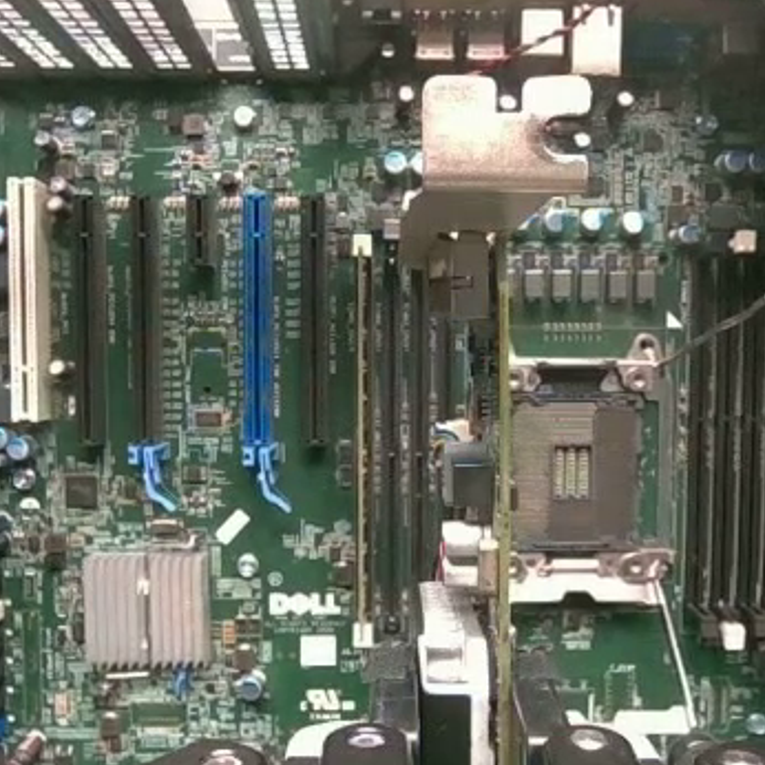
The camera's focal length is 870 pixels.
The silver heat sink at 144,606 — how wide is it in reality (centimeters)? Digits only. 4.5
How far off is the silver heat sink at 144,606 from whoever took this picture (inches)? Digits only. 12.4
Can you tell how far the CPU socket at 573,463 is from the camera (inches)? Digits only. 12.8
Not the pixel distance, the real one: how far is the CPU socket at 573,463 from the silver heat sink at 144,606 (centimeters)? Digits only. 16.5
